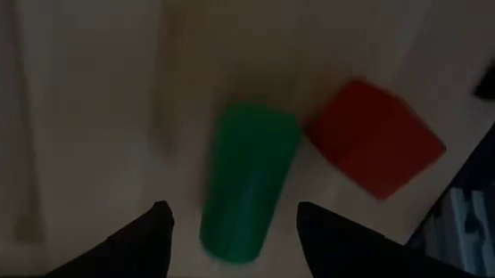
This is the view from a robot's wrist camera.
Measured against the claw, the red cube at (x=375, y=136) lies right.
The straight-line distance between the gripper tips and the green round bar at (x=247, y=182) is 1.4 centimetres.
